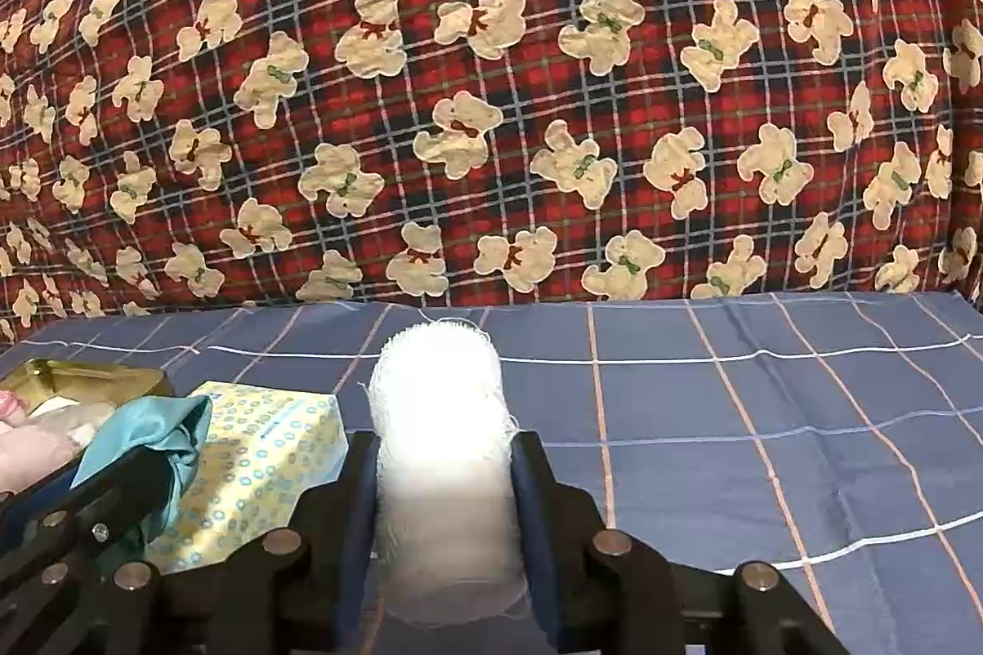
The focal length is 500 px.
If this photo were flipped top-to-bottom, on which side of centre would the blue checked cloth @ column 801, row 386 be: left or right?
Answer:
Right
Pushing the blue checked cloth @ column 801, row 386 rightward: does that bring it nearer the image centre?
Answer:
No
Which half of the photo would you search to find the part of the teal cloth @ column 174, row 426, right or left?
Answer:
Left
